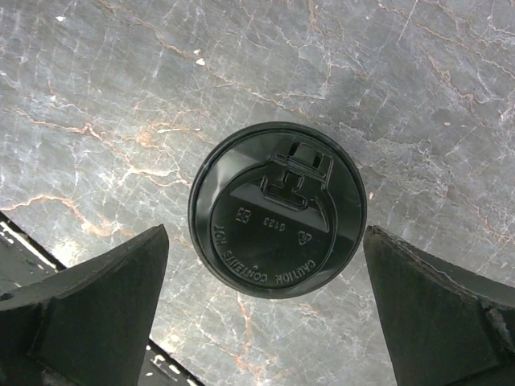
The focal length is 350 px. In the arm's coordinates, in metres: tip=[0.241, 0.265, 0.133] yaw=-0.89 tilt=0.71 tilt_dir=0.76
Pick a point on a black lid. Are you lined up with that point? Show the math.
Black lid: pixel (278, 203)
Spot straight below the gripper: (267, 223)
Error right in the image: about 0.005 m
Error up in the image: about 0.010 m
Image right, in the arm's axes = (cos(yaw), sin(yaw)) = (cos(-0.89), sin(-0.89)) = (0.629, -0.777)
Image up, in the arm's axes = (-sin(yaw), cos(yaw)) = (0.777, 0.629)
Move = error right * image right + error up * image up = 0.005 * (0.629, -0.777) + 0.010 * (0.777, 0.629) = (0.011, 0.002) m
Target = tip + move = (0.241, 0.265) + (0.011, 0.002) = (0.252, 0.267) m
Length of the move = sqrt(0.011^2 + 0.002^2) = 0.011 m
Lined up (within 0.02 m)? 0.011 < 0.02, so yes
